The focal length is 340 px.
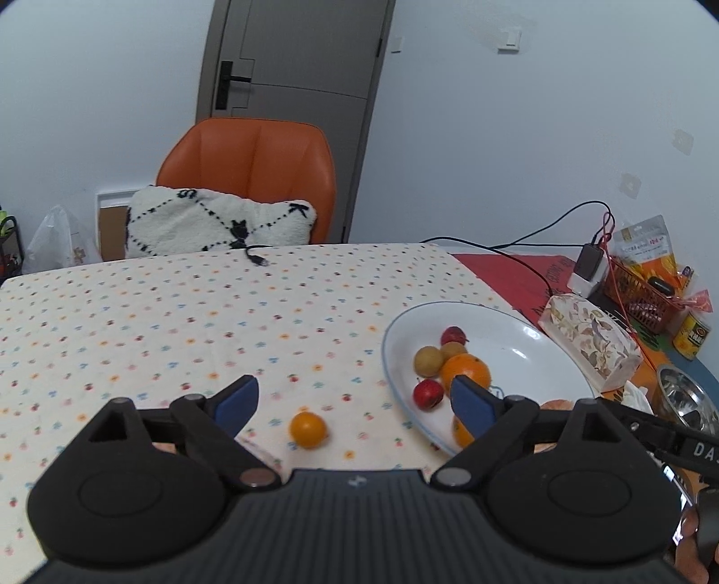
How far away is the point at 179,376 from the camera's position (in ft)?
0.796

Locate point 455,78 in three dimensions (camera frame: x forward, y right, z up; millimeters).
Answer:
(1052, 386, 862)

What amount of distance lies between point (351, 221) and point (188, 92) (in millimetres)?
1165

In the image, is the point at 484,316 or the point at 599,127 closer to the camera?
the point at 484,316

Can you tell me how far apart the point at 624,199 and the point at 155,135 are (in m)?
1.777

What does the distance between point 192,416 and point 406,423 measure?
19.8cm

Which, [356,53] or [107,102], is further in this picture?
[356,53]

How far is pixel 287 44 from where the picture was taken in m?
1.210

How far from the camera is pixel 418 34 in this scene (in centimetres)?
116.2

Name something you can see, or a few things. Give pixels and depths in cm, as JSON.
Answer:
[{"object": "orange chair", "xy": [252, 175], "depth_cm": 82.9}, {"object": "white plate", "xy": [503, 333], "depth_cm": 33.4}]

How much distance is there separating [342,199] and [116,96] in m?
1.347

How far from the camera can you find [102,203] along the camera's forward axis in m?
1.185

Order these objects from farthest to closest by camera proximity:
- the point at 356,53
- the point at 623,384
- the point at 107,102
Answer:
the point at 356,53 > the point at 107,102 > the point at 623,384

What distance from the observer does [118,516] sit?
0.127 feet

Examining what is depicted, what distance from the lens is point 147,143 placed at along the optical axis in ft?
3.930

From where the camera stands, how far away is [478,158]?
1.050 metres

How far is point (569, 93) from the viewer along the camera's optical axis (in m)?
0.678

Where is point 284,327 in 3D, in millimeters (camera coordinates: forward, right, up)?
(324, -70, -27)
